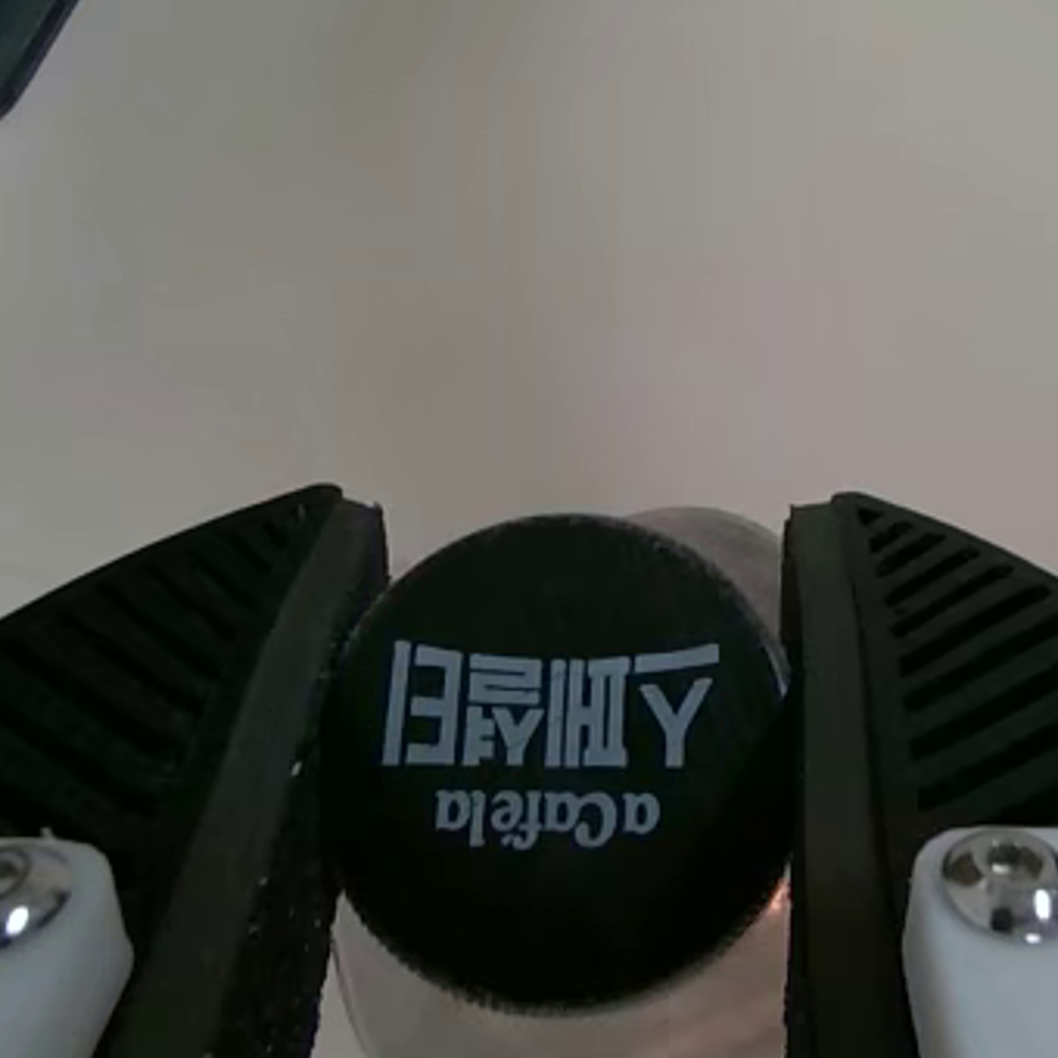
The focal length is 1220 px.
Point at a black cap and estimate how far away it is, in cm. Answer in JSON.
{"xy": [555, 726], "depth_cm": 9.5}
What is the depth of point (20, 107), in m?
0.370
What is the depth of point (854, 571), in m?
0.109
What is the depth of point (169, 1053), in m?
0.065
